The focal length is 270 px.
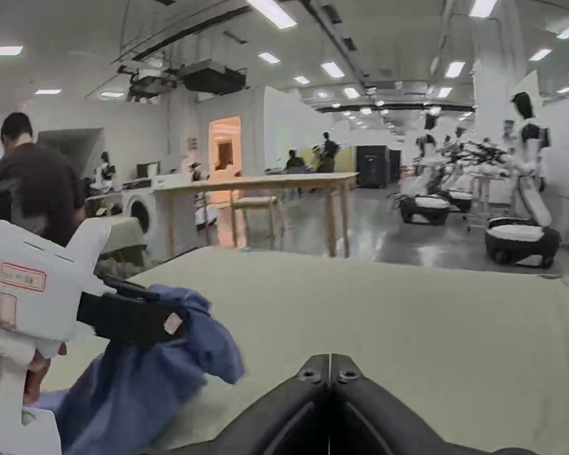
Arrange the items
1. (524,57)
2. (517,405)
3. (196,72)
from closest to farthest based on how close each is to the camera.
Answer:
(517,405) → (524,57) → (196,72)

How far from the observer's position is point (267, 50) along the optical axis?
760.6 cm

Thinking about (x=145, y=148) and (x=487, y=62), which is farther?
(x=145, y=148)

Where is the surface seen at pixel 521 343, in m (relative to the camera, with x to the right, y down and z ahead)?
(0.502, 0.249, 0.396)

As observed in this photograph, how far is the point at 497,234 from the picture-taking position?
1.83 metres

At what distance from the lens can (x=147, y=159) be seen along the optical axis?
695.2cm

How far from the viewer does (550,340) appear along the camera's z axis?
36.8 cm

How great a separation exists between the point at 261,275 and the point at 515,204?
14.514 ft

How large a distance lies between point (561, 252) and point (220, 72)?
7.37 m

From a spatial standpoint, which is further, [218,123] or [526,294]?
[218,123]

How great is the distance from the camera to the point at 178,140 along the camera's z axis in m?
7.37

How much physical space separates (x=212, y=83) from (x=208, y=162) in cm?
239.6

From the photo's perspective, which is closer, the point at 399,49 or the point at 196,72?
the point at 196,72

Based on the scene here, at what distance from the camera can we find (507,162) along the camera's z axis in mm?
1614

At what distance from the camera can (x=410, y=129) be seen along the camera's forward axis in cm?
735.0

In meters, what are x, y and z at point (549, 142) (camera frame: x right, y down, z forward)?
(2.165, -0.773, 1.459)

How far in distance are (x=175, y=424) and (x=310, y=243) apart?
8.964ft

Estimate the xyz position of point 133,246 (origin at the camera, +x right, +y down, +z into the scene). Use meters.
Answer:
(-1.152, 0.129, 1.888)

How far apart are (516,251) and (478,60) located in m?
4.82

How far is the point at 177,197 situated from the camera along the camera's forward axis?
262.2 cm

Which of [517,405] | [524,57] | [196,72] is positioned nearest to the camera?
[517,405]

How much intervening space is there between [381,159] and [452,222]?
449.0 cm

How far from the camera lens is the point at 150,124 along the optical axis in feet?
22.83
